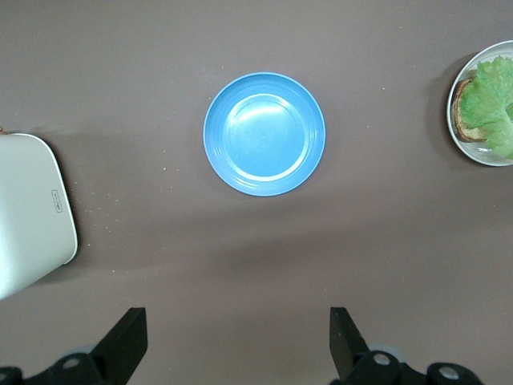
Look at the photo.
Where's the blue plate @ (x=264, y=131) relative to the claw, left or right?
right
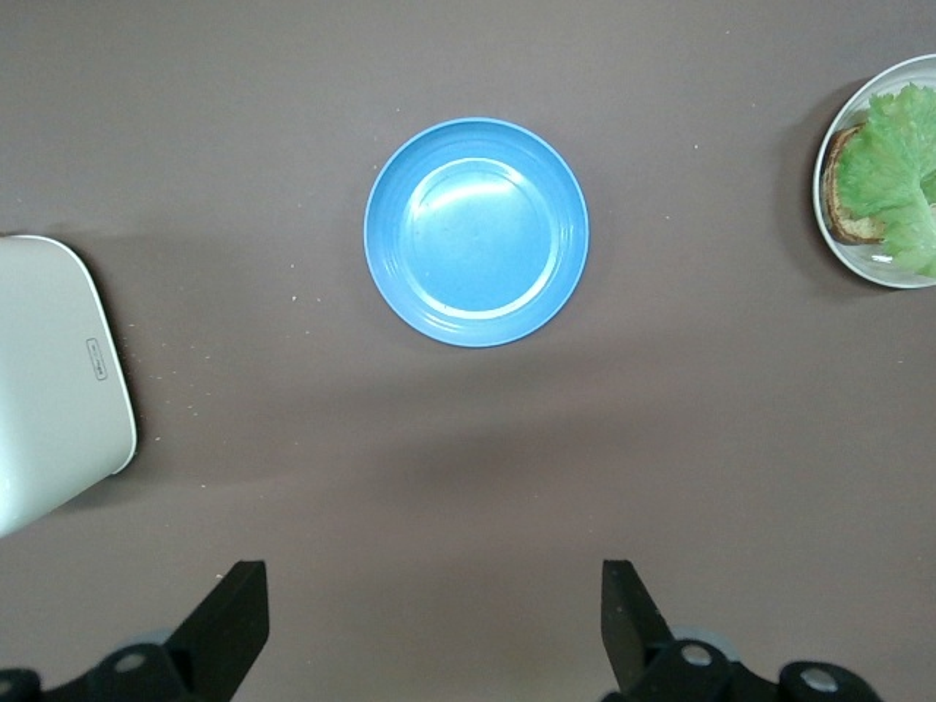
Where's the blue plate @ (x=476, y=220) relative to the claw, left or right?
right
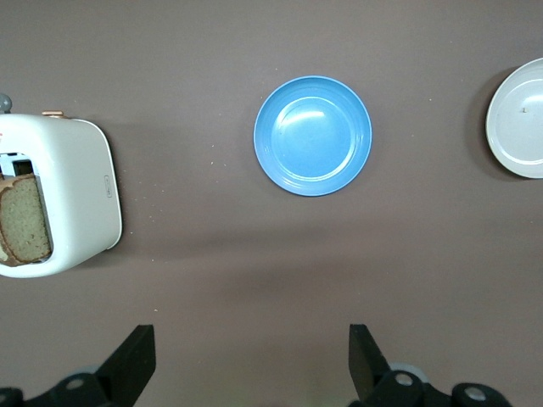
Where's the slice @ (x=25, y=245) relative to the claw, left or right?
left
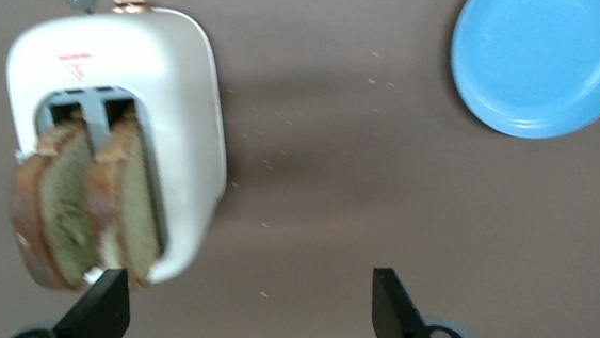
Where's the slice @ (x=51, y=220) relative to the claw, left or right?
left
